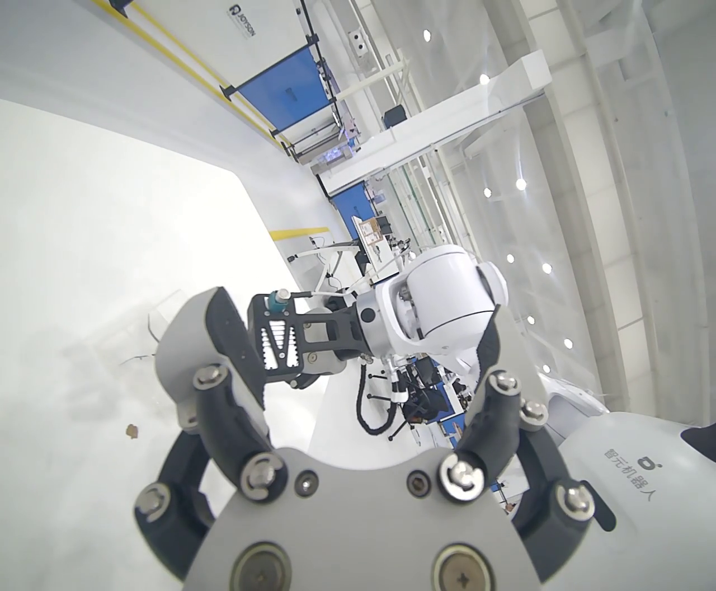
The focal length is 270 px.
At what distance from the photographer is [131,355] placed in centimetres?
26.9

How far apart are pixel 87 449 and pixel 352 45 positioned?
575.5 cm

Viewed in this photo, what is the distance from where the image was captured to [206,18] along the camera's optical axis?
1867mm

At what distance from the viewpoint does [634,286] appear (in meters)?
3.730

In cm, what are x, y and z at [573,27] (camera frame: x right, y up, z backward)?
(234.8, 301.7, -262.2)

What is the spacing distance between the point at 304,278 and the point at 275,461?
2.787 meters

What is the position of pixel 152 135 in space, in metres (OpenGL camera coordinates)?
(-1.238, 0.934, -1.474)

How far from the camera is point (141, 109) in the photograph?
1462mm

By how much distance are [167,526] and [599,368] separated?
21.649 ft

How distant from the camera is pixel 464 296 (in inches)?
8.97

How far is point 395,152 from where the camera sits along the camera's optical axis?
4464 mm

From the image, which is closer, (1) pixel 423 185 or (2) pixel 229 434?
(2) pixel 229 434

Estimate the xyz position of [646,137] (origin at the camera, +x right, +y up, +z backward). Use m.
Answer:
(3.125, 1.750, -2.636)

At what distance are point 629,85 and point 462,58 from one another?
7.832 ft

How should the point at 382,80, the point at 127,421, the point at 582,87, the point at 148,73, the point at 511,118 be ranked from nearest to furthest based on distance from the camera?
1. the point at 127,421
2. the point at 148,73
3. the point at 582,87
4. the point at 511,118
5. the point at 382,80

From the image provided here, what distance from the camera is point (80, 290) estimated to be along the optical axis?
0.804 ft

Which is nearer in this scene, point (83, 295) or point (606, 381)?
point (83, 295)

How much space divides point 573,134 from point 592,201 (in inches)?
36.17

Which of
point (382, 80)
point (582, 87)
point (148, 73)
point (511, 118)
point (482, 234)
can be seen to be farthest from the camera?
point (482, 234)

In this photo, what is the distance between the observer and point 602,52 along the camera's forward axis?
2.545 meters

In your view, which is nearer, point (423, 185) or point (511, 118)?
point (511, 118)

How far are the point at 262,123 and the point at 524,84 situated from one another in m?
3.370

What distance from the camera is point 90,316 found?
24.6 cm
